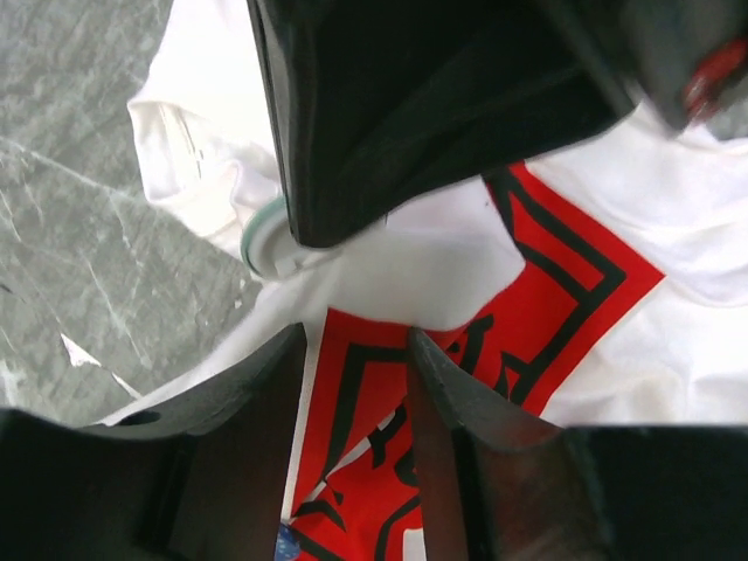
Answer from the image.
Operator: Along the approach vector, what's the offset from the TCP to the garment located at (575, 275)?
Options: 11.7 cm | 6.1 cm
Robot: 6.1 cm
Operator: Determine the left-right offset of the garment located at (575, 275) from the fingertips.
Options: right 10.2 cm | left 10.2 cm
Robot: right 10.2 cm
